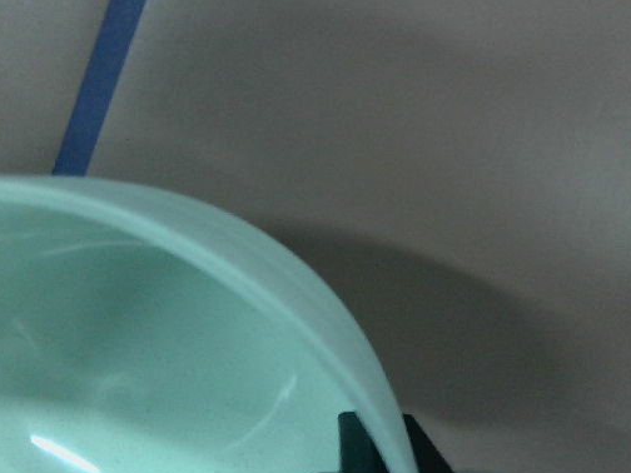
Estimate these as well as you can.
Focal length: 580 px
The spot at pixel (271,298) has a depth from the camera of 0.162m.
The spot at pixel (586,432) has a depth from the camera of 0.180m.
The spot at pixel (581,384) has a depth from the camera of 0.177m.
